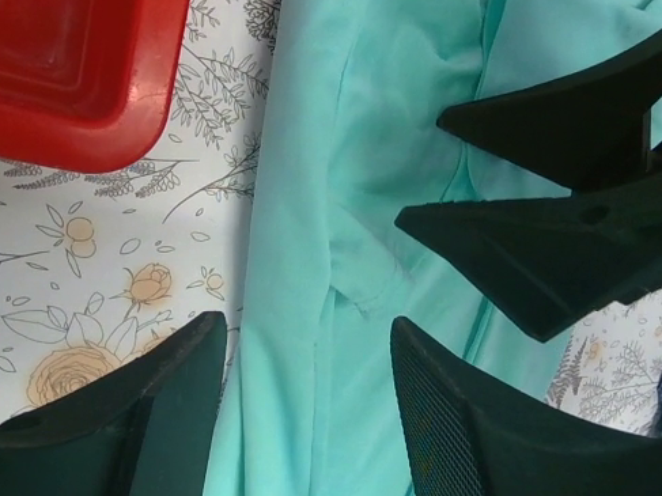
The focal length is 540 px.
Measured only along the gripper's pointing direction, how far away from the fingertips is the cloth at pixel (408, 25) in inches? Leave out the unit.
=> 6.3
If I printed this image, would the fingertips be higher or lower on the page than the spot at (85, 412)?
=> higher
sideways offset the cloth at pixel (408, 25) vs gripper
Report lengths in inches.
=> right by 1.8
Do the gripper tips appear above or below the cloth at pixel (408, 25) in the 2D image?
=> below
